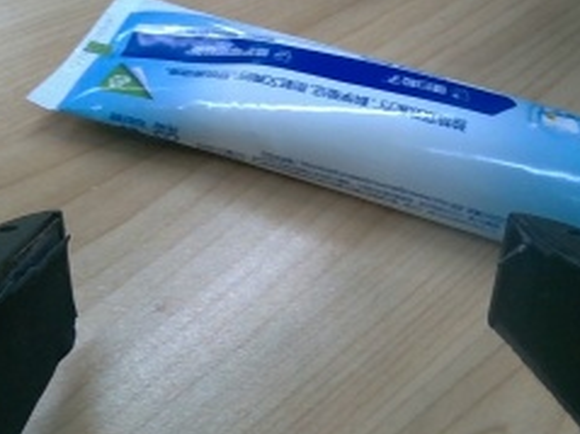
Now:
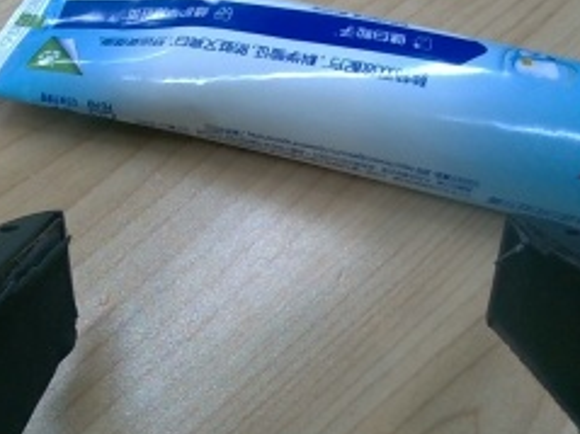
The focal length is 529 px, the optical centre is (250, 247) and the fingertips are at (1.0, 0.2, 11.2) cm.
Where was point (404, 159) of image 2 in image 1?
[440, 194]
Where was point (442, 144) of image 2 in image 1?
[475, 182]
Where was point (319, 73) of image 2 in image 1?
[369, 111]
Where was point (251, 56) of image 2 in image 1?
[309, 94]
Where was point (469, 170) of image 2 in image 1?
[498, 208]
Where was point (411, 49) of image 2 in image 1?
[451, 99]
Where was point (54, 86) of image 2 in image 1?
[124, 106]
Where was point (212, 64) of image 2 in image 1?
[274, 96]
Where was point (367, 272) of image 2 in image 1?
[402, 296]
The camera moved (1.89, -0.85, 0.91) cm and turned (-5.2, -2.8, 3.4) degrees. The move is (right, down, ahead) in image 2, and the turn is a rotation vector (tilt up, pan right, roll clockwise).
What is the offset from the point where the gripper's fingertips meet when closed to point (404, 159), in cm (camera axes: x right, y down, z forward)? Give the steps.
In image 1: (440, 194)
Lens distortion: small
With the camera's turn undone = (440, 194) rotated by (5.2, 2.8, -3.4) degrees = (468, 131)
Disparity in x = 468 - 404 = 64 px
Pixels from centre = 468 - 250 = 218 px
Depth = (focal length · move right - pixels from centre · move ahead) / disparity = (529 · 1.89 - 218 · 0.91) / 64 = (999.81 - 198.38) / 64 = 801.43 / 64 = 12.5 cm
Right of the camera = (x - centre x) · depth / focal length = (404 - 250) · 12.5 / 529 = 3.6 cm
Down from the camera = (y - centre y) · depth / focal length = (159 - 247) · 12.5 / 529 = -2.1 cm
From the fingertips = (right, down, depth) - fingertips = (3.6, -2.1, 12.5) - (1.0, 0.2, 11.2) = (2.6, -2.3, 1.3) cm
Would the fingertips close on that exact spot? no
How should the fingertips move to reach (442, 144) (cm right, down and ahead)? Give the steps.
In image 1: (475, 182)
Lens distortion: small
With the camera's turn undone = (475, 182) rotated by (5.2, 2.8, -3.4) degrees = (504, 116)
Disparity in x = 504 - 442 = 62 px
Pixels from centre = 504 - 250 = 254 px
Depth = (focal length · move right - pixels from centre · move ahead) / disparity = (529 · 1.89 - 254 · 0.91) / 62 = (999.81 - 231.14) / 62 = 768.67 / 62 = 12.4 cm
Right of the camera = (x - centre x) · depth / focal length = (442 - 250) · 12.4 / 529 = 4.5 cm
Down from the camera = (y - centre y) · depth / focal length = (144 - 247) · 12.4 / 529 = -2.4 cm
From the fingertips = (right, down, depth) - fingertips = (4.5, -2.4, 12.4) - (1.0, 0.2, 11.2) = (3.5, -2.6, 1.2) cm
Would the fingertips close on that exact spot? no
